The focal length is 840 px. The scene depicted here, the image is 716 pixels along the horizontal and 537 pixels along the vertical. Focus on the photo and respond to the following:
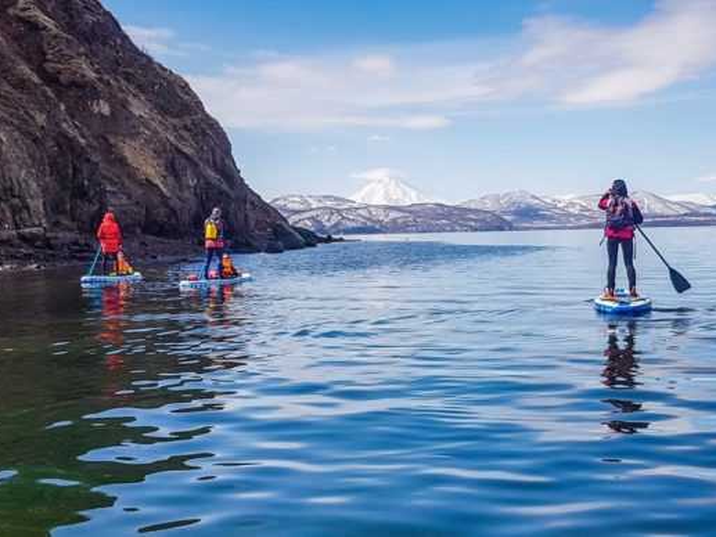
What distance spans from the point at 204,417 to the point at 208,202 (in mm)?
72758

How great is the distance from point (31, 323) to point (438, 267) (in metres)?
29.9

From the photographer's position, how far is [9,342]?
623 inches

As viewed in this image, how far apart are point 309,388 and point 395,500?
185 inches

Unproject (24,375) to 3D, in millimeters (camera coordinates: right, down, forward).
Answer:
(-4648, 1499, 12015)

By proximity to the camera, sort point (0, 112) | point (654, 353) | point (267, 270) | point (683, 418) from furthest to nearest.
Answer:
1. point (0, 112)
2. point (267, 270)
3. point (654, 353)
4. point (683, 418)

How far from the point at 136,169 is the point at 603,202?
55230mm

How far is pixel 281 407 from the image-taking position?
373 inches

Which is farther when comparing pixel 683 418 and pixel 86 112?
pixel 86 112

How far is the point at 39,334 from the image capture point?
1712cm

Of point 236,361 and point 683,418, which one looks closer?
point 683,418

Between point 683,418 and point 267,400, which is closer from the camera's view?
point 683,418

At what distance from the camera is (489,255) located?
66.5 meters

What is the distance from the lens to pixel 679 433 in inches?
301

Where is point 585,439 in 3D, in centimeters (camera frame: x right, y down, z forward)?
(207, 156, 758)

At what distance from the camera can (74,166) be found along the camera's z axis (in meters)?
59.7

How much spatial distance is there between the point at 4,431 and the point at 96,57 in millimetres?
74795

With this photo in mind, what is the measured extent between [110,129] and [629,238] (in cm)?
5858

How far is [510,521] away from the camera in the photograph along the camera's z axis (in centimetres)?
552

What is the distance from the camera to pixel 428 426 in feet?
27.1

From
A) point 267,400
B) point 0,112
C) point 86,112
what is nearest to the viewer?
point 267,400

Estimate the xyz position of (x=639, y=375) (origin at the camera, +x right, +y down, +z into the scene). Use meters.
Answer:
(3.68, 1.41, 10.87)

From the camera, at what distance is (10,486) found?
6.57 metres
